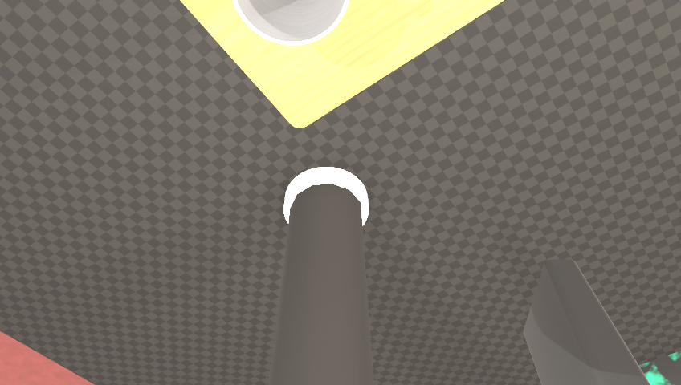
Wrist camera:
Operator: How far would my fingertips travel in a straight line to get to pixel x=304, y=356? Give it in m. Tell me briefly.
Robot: Right now, pixel x=304, y=356 is 0.283m from the gripper tips.
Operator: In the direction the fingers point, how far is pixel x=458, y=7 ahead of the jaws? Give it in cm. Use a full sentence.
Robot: Projected onto the approach axis, the distance from the fingertips to pixel x=458, y=7 comes to 39.8cm.
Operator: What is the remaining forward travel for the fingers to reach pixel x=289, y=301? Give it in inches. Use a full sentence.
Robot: To be level with pixel x=289, y=301, the gripper must still advance 8.9in.
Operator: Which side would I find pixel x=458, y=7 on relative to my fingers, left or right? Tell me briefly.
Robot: To reach pixel x=458, y=7, the hand has to go right.
